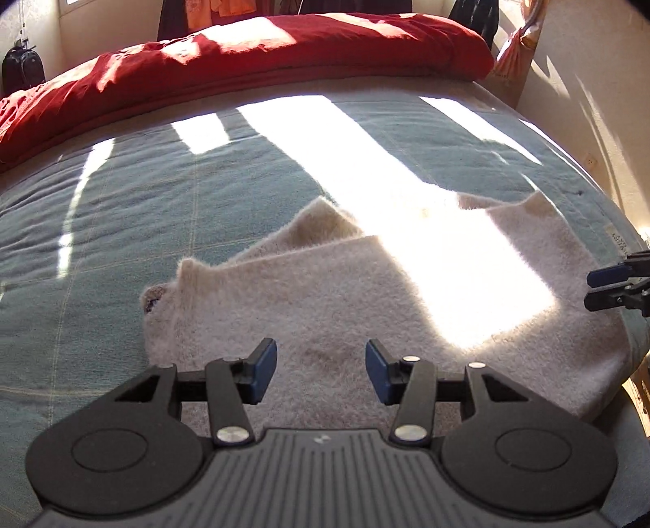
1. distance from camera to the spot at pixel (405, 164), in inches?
16.4 in or so.
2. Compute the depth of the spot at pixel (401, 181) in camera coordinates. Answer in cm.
It's about 39.0 cm away.
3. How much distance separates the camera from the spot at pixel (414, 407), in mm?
69 mm from the camera.
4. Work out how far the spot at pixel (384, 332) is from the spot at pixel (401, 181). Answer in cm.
~25.0 cm
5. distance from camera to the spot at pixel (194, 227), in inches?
Its depth is about 12.9 in.
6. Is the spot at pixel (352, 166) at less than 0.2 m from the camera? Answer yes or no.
no
